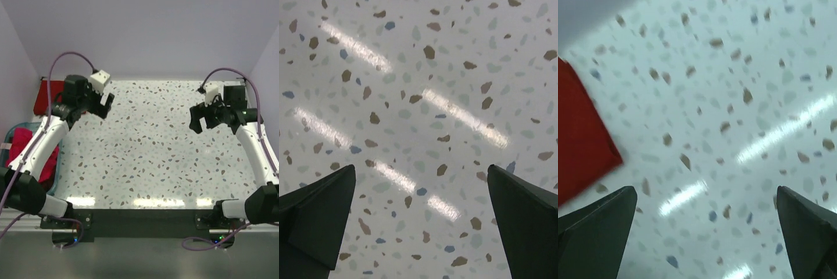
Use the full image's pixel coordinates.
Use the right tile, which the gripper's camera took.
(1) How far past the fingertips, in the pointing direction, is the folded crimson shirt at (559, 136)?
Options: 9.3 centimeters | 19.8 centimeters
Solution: 19.8 centimeters
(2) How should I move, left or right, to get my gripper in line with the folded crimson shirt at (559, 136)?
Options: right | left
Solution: left
